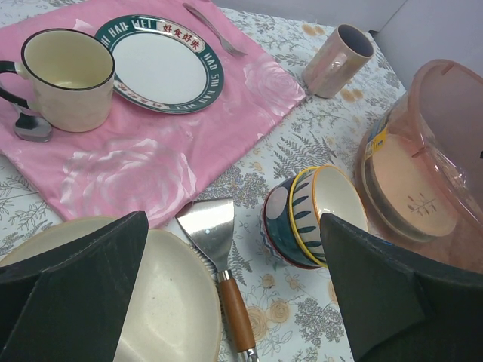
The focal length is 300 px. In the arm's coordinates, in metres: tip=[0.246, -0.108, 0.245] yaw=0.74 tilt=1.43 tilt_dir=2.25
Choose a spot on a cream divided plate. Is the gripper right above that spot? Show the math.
Cream divided plate: at (173, 318)
Going straight down, the gripper lands at: (156, 292)
Gap right in the image ≈ 0.021 m
Gap up in the image ≈ -0.025 m
Image right, in the arm's axes = (cos(yaw), sin(yaw)) = (cos(0.74), sin(0.74)) = (0.738, 0.674)
Image up, in the arm's axes = (-sin(yaw), cos(yaw)) = (-0.674, 0.738)
Move = gap right × image right + gap up × image up = 0.021 × (0.738, 0.674) + (-0.025) × (-0.674, 0.738) = (0.032, -0.004) m
Target = tip + move = (0.246, -0.108) + (0.032, -0.004) = (0.278, -0.112) m
Distance to move = √(0.032² + (-0.004)²) = 0.032 m
Lined up (within 0.02 m)? 0.032 ≥ 0.02, so no
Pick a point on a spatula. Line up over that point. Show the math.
Spatula: at (205, 220)
Going straight down, the gripper lands at: (156, 292)
Gap right in the image ≈ 0.052 m
Gap up in the image ≈ 0.096 m
Image right, in the arm's axes = (cos(yaw), sin(yaw)) = (cos(0.74), sin(0.74)) = (0.738, 0.674)
Image up, in the arm's axes = (-sin(yaw), cos(yaw)) = (-0.674, 0.738)
Move = gap right × image right + gap up × image up = 0.052 × (0.738, 0.674) + 0.096 × (-0.674, 0.738) = (-0.026, 0.106) m
Target = tip + move = (0.246, -0.108) + (-0.026, 0.106) = (0.220, -0.002) m
Distance to move = √((-0.026)² + 0.106²) = 0.109 m
Lined up to begin with (within 0.02 m)? 0.109 ≥ 0.02, so no
